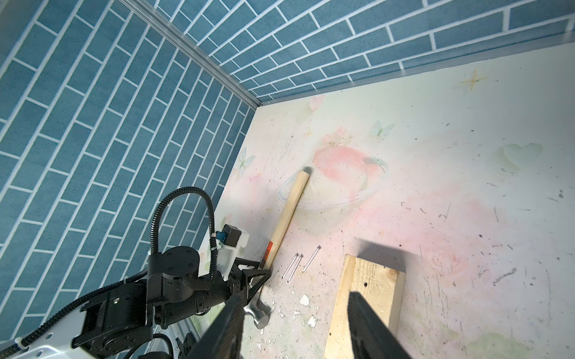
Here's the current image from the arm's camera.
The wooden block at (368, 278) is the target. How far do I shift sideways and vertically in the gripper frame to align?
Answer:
right by 110 mm, down by 153 mm
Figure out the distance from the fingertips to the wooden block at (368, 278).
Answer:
~237 mm
